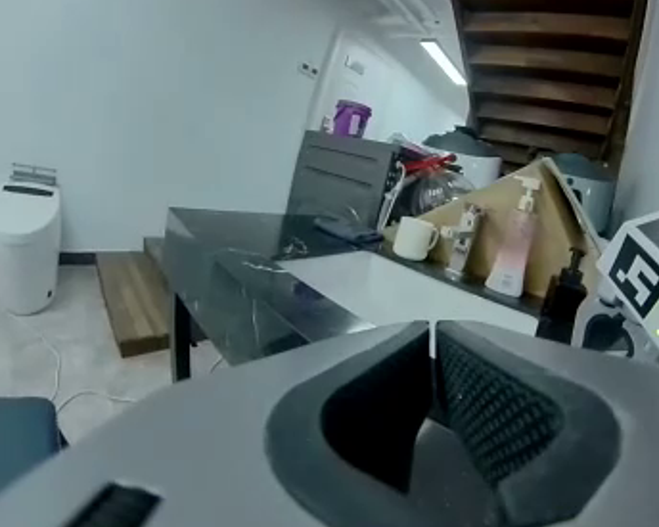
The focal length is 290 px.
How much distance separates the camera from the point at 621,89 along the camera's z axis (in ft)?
3.279

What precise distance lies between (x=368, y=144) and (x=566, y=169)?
1.113 metres

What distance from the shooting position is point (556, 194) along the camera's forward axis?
0.467 meters

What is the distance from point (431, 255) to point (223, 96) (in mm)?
2101

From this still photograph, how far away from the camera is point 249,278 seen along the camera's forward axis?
43.9cm

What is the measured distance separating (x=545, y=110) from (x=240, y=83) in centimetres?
251.6

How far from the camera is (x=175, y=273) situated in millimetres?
626

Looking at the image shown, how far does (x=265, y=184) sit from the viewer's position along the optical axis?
259.9 centimetres

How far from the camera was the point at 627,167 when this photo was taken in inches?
50.46

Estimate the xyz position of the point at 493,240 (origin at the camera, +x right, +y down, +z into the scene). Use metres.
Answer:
(0.374, -0.040, 0.601)

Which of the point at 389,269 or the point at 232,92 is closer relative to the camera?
the point at 389,269

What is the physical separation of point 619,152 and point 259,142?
3.140 m

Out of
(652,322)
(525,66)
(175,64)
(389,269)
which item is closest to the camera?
(652,322)

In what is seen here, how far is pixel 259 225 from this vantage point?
0.713 metres

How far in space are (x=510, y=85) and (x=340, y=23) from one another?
1.780m

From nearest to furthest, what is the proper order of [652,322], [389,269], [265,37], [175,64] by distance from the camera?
[652,322] < [389,269] < [175,64] < [265,37]

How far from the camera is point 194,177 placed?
2.195 meters

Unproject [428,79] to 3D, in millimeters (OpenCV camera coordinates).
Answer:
(1280, -2602, 3381)

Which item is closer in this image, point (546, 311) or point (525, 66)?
point (546, 311)

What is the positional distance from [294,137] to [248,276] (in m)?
2.425

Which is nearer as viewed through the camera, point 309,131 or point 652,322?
point 652,322

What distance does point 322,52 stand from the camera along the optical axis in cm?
230.8

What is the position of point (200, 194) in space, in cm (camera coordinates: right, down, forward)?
(-102.5, -49.0, 228.4)
